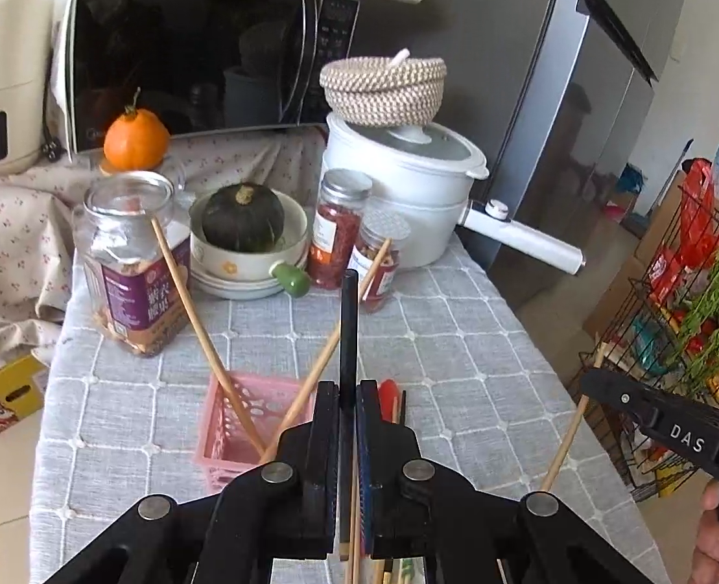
the spot at pixel (596, 321) behind the spot at pixel (260, 269) (depth) = 711 millimetres
camera-to-spot at pixel (537, 189) distance = 699 millimetres
Euclidean distance the spot at pixel (500, 396) to the spot at pixel (598, 327) = 926 millimetres
farthest of the spot at pixel (598, 327) and the spot at pixel (500, 396) = the spot at pixel (598, 327)
